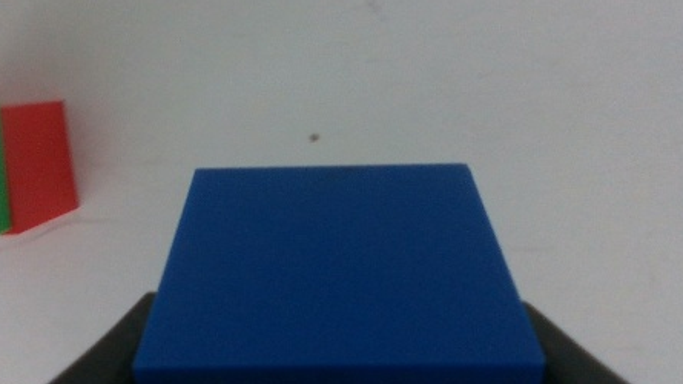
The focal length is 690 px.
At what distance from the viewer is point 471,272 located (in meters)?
0.109

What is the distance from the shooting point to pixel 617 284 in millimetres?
296

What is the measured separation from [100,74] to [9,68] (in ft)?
0.140

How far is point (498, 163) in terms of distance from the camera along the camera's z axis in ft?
0.956

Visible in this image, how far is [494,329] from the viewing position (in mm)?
100

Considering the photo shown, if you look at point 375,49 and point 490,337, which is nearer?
point 490,337

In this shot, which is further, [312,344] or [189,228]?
[189,228]

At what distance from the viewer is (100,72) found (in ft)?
0.979

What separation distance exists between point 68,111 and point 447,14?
0.558 feet

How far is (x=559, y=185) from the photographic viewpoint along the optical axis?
0.291m

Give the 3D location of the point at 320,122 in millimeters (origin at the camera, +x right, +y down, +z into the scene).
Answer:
(-9, -30, 295)

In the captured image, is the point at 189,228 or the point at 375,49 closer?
the point at 189,228

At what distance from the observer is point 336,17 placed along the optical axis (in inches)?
11.32

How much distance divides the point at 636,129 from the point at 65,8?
244 mm

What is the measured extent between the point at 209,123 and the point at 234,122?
0.036 ft

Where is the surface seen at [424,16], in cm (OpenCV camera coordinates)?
(3.4, -7.2, 28.5)

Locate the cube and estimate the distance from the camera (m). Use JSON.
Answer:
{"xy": [339, 289], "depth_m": 0.103}

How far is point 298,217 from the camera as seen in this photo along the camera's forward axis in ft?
0.388
